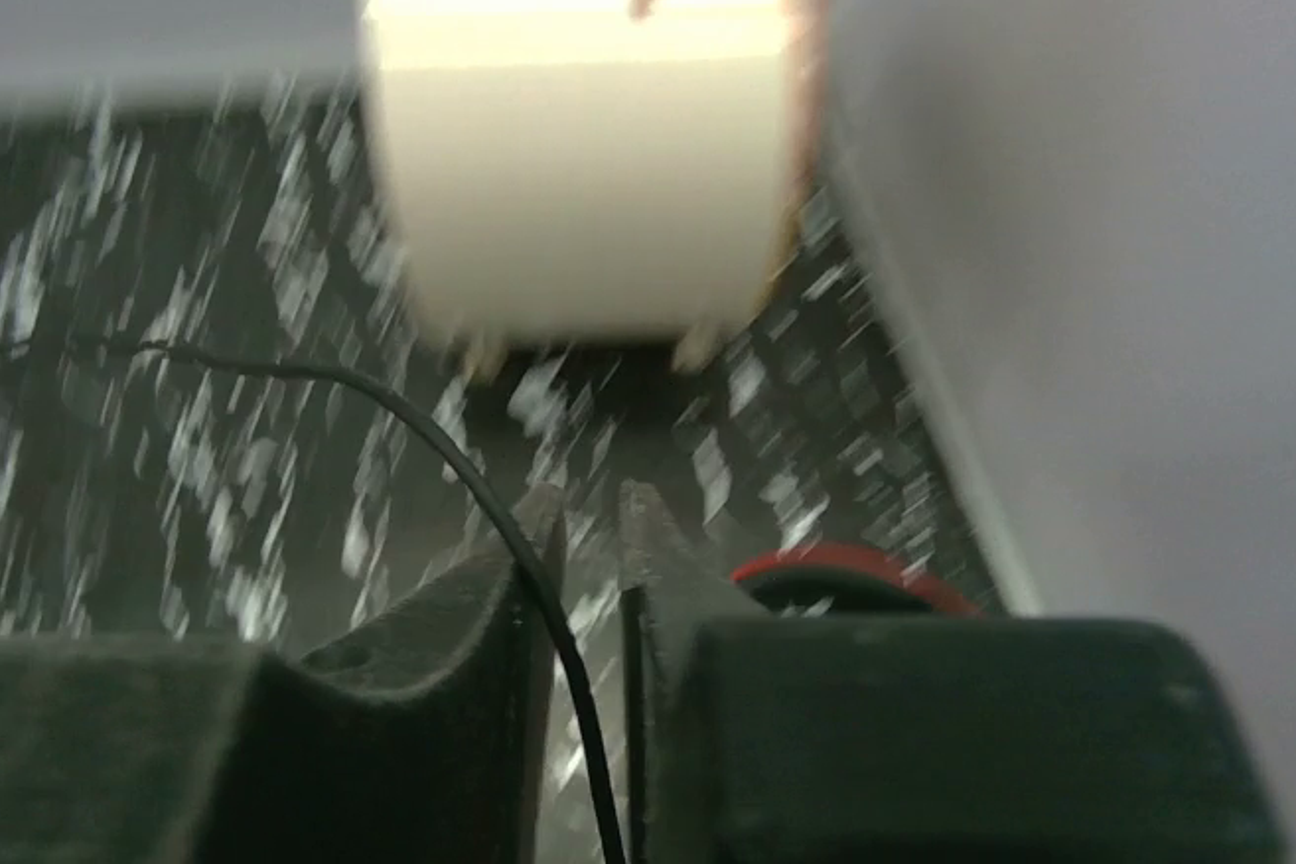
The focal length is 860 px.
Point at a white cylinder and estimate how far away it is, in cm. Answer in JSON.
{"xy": [584, 133], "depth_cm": 32.6}
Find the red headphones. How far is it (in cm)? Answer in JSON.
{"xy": [843, 580], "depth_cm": 43.0}
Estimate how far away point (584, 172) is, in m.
0.338
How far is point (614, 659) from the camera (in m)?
0.419
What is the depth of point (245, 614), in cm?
41.6
